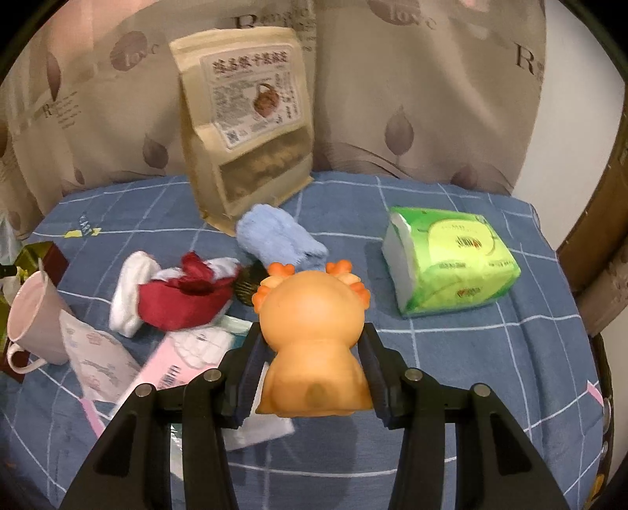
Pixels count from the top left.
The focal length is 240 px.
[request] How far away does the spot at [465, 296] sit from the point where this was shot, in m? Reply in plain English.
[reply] The spot at [465, 296] has a depth from the camera of 0.199 meters.
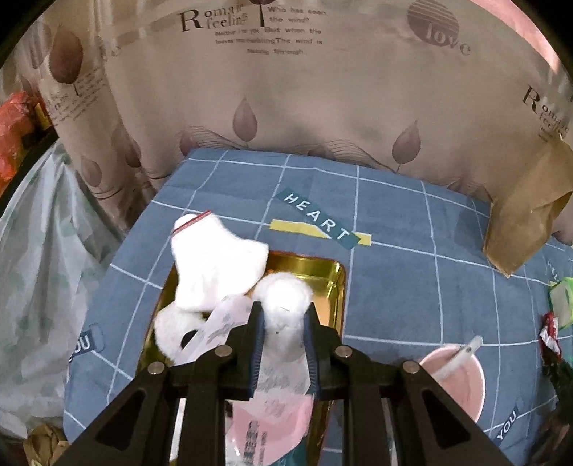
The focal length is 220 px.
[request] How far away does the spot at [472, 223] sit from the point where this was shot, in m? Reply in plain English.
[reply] The spot at [472, 223] has a depth from the camera of 0.297 meters.
